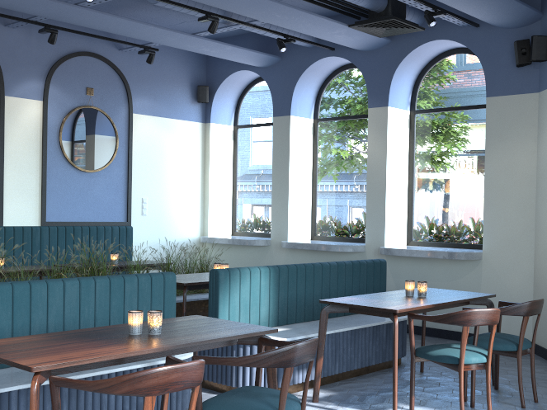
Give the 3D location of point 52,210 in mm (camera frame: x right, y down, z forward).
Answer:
(-2736, 75, 9268)

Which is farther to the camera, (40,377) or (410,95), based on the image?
(410,95)

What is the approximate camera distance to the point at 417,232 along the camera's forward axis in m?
8.99

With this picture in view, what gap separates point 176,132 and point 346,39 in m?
3.27

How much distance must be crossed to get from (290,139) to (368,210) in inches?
64.3

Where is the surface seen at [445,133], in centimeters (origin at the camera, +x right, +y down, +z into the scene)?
(207, -87, 875)

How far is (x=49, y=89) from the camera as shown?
9199 mm

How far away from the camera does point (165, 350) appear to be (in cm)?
348

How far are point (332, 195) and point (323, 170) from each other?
1.31 feet

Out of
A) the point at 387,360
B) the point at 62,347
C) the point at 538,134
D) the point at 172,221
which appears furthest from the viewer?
the point at 172,221

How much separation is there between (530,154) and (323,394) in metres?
3.57

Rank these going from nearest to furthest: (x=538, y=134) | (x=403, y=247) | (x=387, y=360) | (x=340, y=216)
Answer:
(x=387, y=360), (x=538, y=134), (x=403, y=247), (x=340, y=216)

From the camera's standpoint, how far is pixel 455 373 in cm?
635

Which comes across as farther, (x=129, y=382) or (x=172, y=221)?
(x=172, y=221)

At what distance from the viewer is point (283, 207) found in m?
9.90

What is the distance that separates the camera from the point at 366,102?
958cm

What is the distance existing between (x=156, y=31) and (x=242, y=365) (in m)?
5.95

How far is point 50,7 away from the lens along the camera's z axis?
764 centimetres

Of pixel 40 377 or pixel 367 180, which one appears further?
pixel 367 180

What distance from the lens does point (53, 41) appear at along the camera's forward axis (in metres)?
8.63

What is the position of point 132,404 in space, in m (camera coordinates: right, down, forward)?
(-0.86, 1.22, 4.50)

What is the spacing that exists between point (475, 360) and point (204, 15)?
16.7ft

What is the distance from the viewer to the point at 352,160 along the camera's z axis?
972 centimetres
